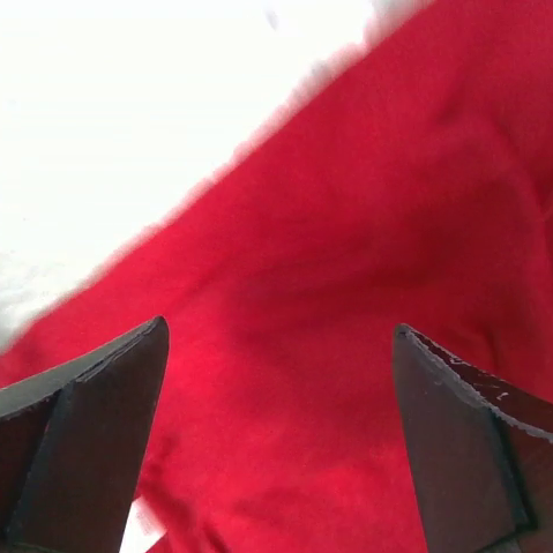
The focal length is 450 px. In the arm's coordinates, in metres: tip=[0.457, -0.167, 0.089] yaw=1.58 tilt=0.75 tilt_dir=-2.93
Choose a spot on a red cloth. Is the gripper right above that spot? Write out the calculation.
Red cloth: pixel (465, 191)
Spot straight below the gripper: (308, 299)
Offset right in the image ≈ 0.065 m
Offset up in the image ≈ 0.049 m
Image right, in the arm's axes = (cos(yaw), sin(yaw)) = (cos(1.58), sin(1.58)) = (-0.009, 1.000)
Image up, in the arm's axes = (-sin(yaw), cos(yaw)) = (-1.000, -0.009)
Move = offset right * image right + offset up * image up = 0.065 * (-0.009, 1.000) + 0.049 * (-1.000, -0.009) = (-0.050, 0.065) m
New position = tip + move = (0.457, -0.167) + (-0.050, 0.065) = (0.407, -0.102) m
Distance to move = sqrt((-0.050)^2 + 0.065^2) = 0.082 m
Lined up (within 0.02 m)? 0.082 >= 0.02, so no
